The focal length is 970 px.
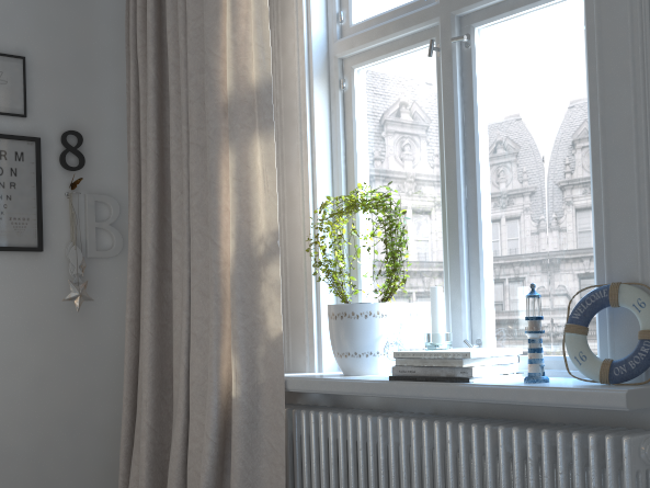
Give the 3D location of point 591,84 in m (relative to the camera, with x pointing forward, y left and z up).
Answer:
(2.25, -0.62, 0.37)

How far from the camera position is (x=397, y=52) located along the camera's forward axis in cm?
295

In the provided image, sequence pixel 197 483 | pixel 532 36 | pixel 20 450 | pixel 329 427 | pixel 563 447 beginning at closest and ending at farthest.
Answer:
pixel 563 447 → pixel 532 36 → pixel 329 427 → pixel 197 483 → pixel 20 450

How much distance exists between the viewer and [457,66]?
2724 mm

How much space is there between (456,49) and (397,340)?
2.72 feet

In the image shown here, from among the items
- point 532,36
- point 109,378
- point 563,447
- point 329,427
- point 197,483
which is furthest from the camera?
point 109,378

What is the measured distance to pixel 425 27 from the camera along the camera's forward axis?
2.84 metres

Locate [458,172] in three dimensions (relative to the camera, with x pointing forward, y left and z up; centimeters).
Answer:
(270, -37, 20)

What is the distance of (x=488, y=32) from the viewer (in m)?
2.69

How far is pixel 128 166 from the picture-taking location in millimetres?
3519

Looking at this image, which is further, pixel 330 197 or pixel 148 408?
pixel 148 408

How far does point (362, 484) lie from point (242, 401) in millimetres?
479

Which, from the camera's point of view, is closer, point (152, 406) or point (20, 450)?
point (152, 406)

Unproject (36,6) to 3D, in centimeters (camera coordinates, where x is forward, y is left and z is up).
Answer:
(365, 105, 87)

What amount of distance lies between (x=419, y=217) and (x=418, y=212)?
0.7 inches

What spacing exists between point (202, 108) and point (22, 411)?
1.28m

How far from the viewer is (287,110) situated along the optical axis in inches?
125

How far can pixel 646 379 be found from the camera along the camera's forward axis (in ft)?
6.89

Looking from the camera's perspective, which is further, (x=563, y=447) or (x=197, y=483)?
(x=197, y=483)

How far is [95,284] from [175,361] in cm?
65

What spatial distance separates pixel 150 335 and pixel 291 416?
618 millimetres

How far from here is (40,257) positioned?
3.57m

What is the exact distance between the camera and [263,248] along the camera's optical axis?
2928 mm
